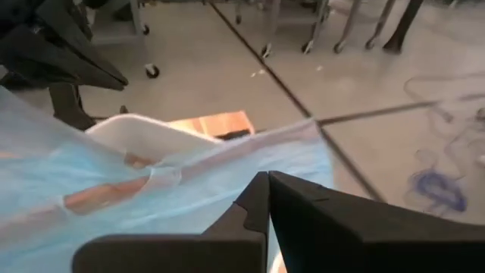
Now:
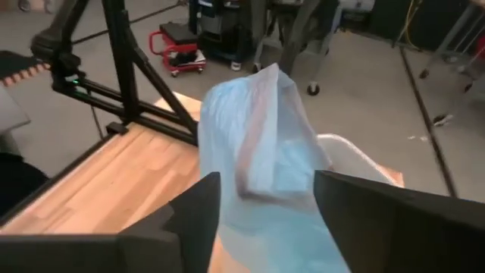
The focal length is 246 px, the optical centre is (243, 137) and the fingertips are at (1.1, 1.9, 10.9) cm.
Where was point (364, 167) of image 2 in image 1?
[172, 136]
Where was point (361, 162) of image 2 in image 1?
[166, 132]
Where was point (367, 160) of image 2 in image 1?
[172, 127]
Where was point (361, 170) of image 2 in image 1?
[171, 139]
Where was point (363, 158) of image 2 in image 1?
[166, 127]
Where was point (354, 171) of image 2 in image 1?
[166, 143]
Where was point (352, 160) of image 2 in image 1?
[155, 133]
